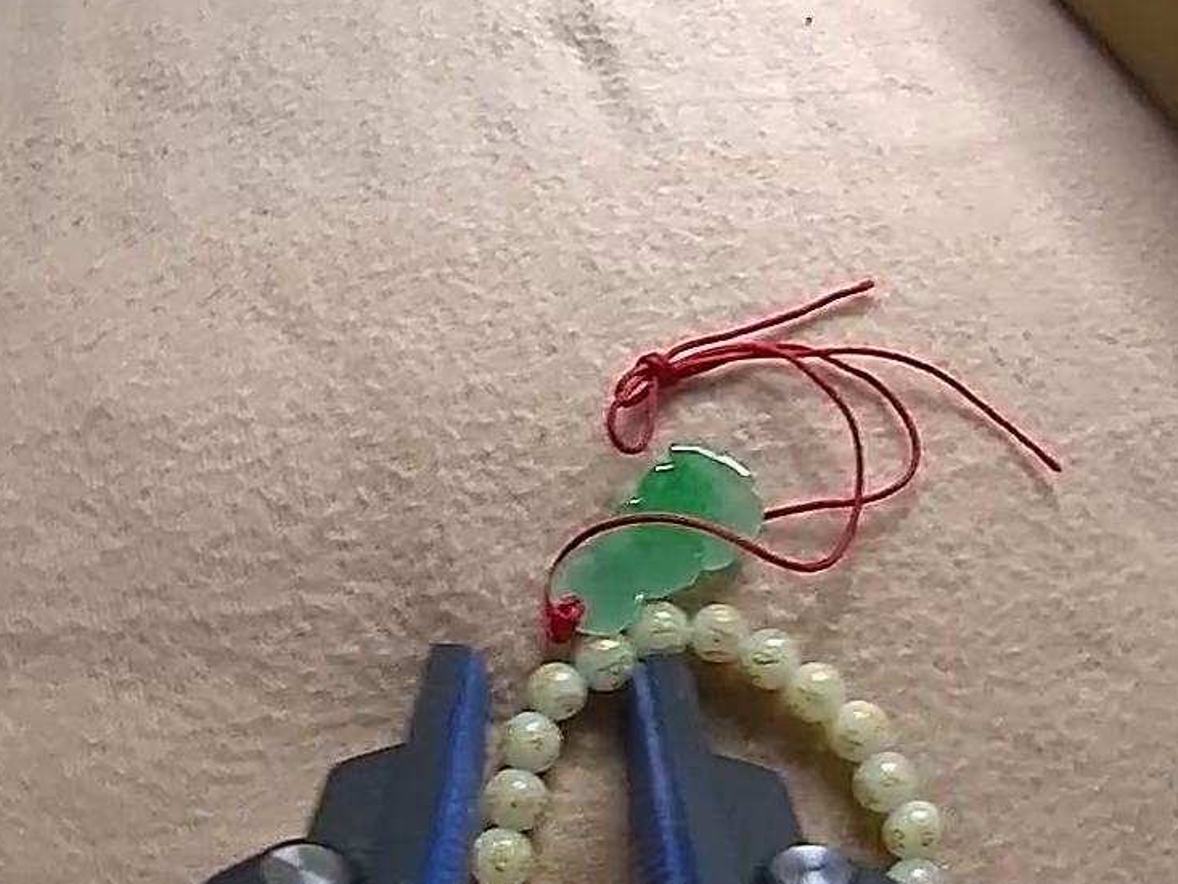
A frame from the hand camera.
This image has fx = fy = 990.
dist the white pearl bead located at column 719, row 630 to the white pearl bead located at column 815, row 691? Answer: 1.5 cm.
